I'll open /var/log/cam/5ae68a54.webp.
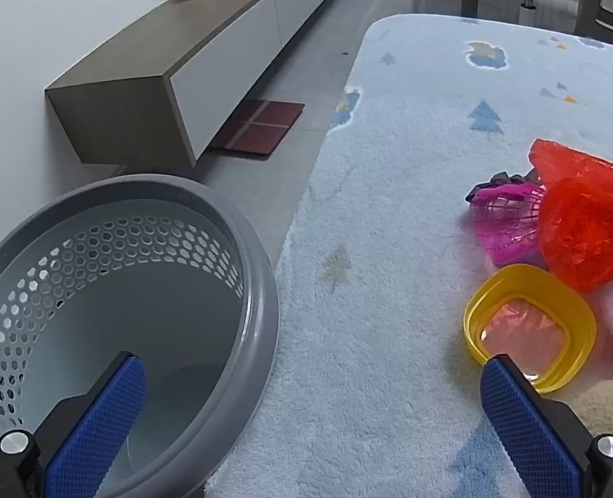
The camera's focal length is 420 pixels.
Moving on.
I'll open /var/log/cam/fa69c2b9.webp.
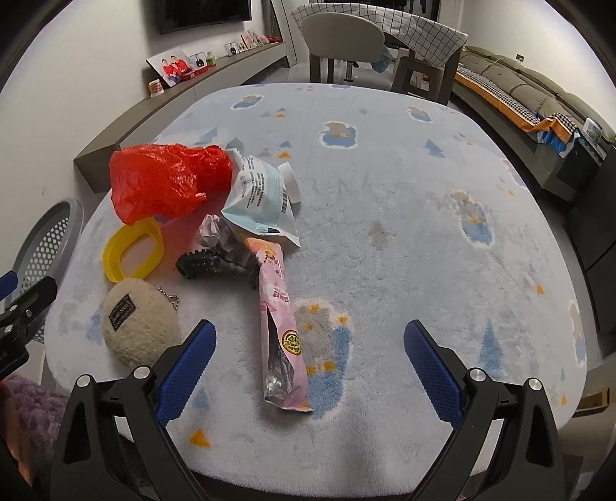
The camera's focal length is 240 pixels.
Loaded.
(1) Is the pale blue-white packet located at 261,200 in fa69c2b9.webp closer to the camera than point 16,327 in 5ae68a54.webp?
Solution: Yes
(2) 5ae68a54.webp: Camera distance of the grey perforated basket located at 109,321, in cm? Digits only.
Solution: 38.6
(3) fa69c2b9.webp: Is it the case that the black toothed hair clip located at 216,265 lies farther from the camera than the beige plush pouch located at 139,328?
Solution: Yes
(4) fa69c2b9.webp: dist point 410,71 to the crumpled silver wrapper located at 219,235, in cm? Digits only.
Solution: 168.9
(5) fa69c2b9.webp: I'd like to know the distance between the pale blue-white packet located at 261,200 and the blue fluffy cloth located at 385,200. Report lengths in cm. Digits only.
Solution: 12.8
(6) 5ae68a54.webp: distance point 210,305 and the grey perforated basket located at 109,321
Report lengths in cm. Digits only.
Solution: 11.5
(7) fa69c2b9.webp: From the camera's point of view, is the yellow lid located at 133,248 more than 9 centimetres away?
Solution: Yes
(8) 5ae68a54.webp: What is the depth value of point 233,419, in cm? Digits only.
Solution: 18.8
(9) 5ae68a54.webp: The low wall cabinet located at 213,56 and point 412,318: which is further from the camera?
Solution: low wall cabinet located at 213,56
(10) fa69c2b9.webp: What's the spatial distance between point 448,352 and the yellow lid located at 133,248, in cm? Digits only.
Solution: 27.0
